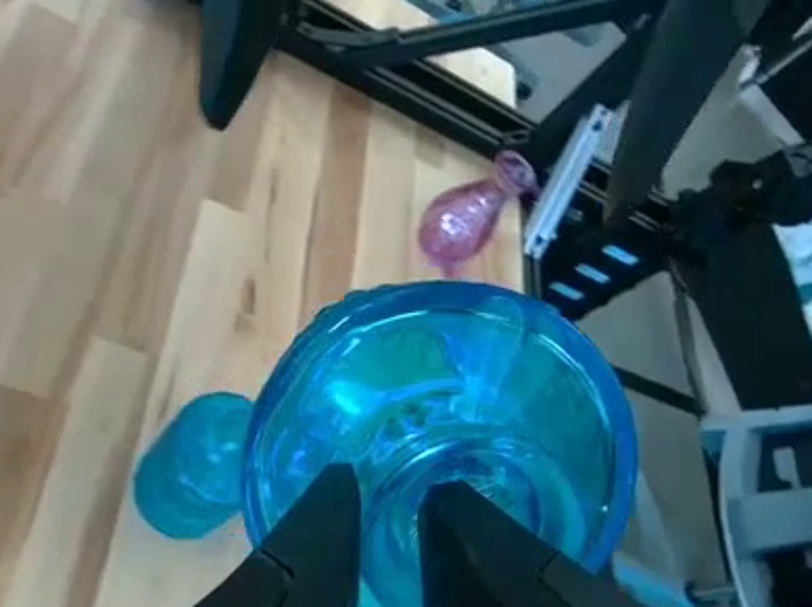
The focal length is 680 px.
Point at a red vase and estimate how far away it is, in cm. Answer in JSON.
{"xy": [460, 220], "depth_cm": 56.4}
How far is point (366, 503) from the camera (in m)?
0.108
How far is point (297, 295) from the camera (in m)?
0.521
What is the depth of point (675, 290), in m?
2.458
